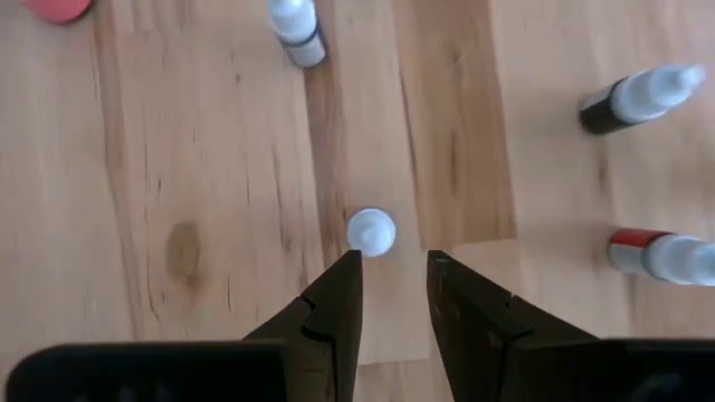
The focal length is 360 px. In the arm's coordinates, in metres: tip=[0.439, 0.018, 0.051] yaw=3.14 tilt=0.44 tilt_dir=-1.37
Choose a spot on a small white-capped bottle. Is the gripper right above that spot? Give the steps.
Small white-capped bottle: at (371, 232)
Where the gripper would land: (398, 253)
Gap right in the picture ≈ -0.008 m
Gap up in the picture ≈ 0.010 m
Picture right, in the arm's axes = (cos(yaw), sin(yaw)) = (cos(3.14), sin(3.14)) = (-1.000, 0.002)
Picture up, in the arm's axes = (-sin(yaw), cos(yaw)) = (-0.002, -1.000)
Move = gap right · picture right + gap up · picture up = -0.008 · (-1.000, 0.002) + 0.010 · (-0.002, -1.000) = (0.008, -0.010) m
Goal = tip + move = (0.439, 0.018) + (0.008, -0.010) = (0.447, 0.008) m
Length of the move = √(0.008² + (-0.010)²) = 0.013 m
Lined up (within 0.02 m)? 0.013 < 0.02, so yes
